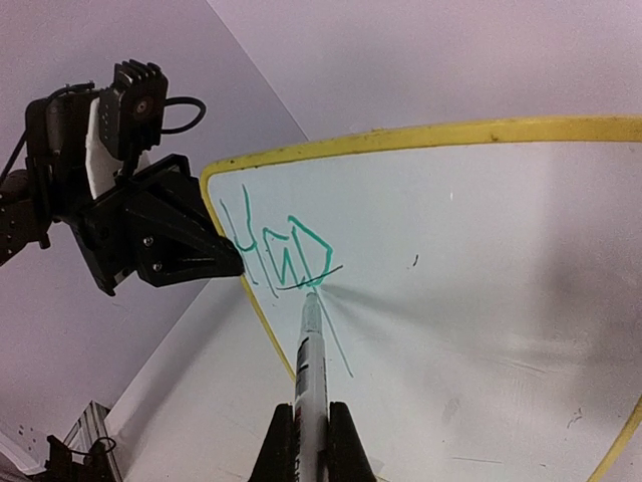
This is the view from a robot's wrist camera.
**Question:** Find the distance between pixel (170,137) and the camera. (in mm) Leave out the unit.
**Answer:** 585

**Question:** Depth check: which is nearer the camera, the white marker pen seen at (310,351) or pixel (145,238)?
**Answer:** white marker pen seen at (310,351)

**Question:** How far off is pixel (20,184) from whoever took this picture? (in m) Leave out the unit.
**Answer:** 0.215

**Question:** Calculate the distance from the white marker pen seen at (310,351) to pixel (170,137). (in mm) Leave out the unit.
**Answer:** 587

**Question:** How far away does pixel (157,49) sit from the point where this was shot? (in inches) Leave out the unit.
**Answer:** 20.7

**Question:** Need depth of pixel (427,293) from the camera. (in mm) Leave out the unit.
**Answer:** 123

